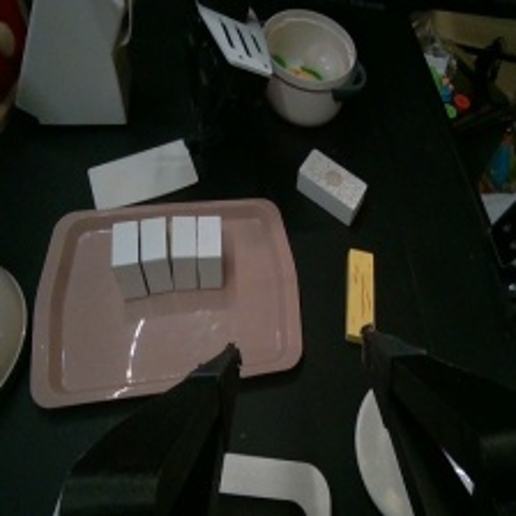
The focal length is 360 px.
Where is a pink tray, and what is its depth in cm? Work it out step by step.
Location: (90, 344)
Edge pixels: (36, 312), (295, 286)
Apparent size = sqrt((295 - 36)^2 + (312 - 286)^2) = 260 px
Actual size: about 22.8 cm
Distance from the camera = focal length * actual size / apparent size = 360 * 22.8 / 260 = 31.6 cm
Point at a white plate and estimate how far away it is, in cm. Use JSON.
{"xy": [14, 335], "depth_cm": 29.6}
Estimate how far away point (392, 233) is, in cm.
41.0
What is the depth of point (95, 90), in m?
0.39
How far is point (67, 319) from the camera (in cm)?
31.6
